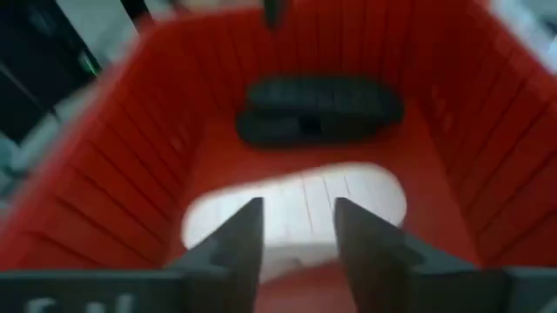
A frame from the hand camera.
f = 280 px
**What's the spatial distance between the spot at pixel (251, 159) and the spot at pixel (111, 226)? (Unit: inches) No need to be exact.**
8

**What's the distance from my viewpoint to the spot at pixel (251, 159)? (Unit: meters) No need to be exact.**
0.43

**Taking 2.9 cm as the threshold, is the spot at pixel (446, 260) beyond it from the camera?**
yes

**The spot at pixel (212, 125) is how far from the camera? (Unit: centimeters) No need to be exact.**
48

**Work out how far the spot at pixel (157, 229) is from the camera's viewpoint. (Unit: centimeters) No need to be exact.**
33

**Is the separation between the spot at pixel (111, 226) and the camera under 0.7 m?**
yes

